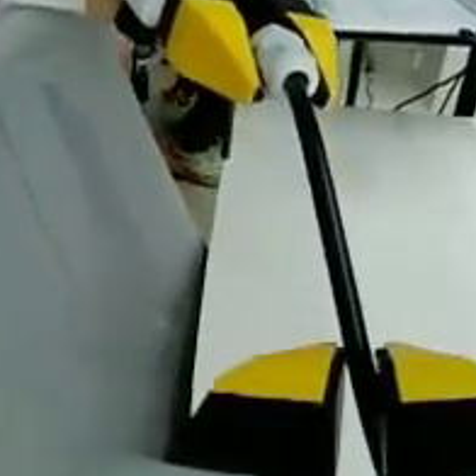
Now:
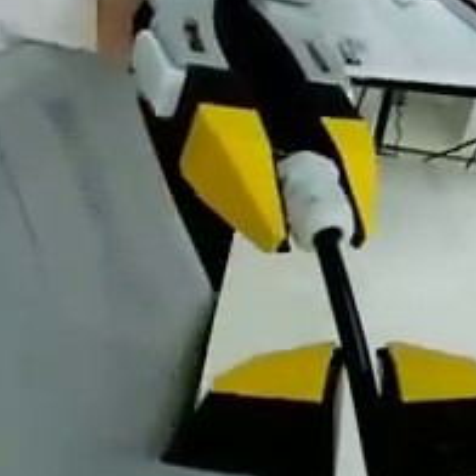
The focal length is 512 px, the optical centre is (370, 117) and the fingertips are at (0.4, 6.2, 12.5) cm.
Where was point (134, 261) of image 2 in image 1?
[126, 212]
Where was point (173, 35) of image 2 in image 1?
out of view
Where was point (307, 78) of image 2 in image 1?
out of view
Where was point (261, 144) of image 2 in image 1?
[237, 22]
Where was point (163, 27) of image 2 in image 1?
out of view
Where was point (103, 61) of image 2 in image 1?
[91, 22]
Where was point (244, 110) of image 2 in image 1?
[221, 0]
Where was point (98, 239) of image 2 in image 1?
[90, 192]
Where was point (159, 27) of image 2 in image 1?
out of view
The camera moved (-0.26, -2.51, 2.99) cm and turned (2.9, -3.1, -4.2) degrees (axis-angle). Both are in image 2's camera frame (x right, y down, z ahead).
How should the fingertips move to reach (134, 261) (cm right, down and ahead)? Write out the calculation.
In image 1: (126, 212)
Lens distortion: too large to triangulate
Estimated depth ~ 30.8 cm
Right of the camera ~ -15.8 cm
Down from the camera ~ 9.6 cm
Offset = (right, down, depth) - fingertips = (-15.8, 9.6, 30.8) - (0.4, 6.2, 12.5) = (-16.2, 3.4, 18.3) cm
Between the fingers? no
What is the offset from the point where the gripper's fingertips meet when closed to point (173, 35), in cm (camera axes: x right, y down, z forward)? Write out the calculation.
In image 1: out of view, so can't triangulate
Estimated depth ~ 17.0 cm
Right of the camera ~ -7.0 cm
Down from the camera ~ -2.9 cm
Offset = (right, down, depth) - fingertips = (-7.0, -2.9, 17.0) - (0.4, 6.2, 12.5) = (-7.4, -9.1, 4.5) cm
Between the fingers? no
